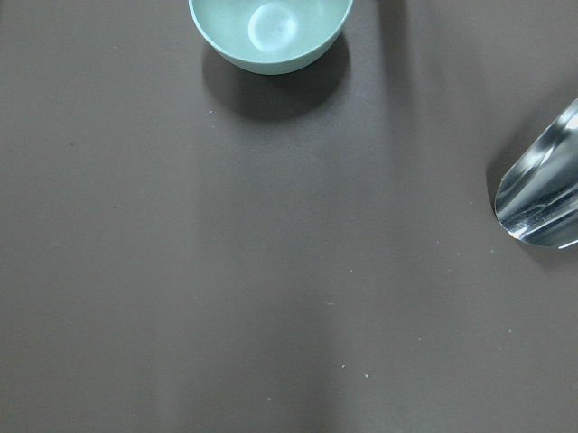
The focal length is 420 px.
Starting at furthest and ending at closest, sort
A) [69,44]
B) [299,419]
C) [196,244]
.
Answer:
[69,44]
[196,244]
[299,419]

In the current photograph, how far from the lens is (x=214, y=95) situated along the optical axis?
384 mm

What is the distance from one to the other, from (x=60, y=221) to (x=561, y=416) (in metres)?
0.441

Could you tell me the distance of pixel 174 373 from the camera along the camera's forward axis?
0.343 meters

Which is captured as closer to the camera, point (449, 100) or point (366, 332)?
point (366, 332)

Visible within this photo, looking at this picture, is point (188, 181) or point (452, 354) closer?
point (452, 354)

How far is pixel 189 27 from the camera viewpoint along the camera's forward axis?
39.8 centimetres

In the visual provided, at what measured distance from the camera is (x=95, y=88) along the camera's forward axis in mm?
393

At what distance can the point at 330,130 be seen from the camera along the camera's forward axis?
370mm

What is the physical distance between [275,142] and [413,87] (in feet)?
0.433

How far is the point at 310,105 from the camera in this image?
376 millimetres

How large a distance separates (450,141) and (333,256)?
0.466ft

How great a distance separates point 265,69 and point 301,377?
253mm

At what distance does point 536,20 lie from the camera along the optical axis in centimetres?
37.4

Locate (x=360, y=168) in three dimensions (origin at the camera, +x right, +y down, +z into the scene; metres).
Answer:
(0.061, -0.041, 0.362)

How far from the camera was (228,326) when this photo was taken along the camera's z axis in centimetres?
34.6

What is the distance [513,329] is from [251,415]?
0.219 m

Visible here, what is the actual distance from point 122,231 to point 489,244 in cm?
31.2

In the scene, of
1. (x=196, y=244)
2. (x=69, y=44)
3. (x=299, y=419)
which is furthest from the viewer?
(x=69, y=44)

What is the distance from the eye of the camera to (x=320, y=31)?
375 mm

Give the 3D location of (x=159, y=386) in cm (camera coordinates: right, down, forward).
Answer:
(-10.7, 14.1, 34.2)

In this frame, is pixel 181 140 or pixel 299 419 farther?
pixel 181 140

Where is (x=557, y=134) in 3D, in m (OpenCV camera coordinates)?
(0.203, -0.061, 0.316)
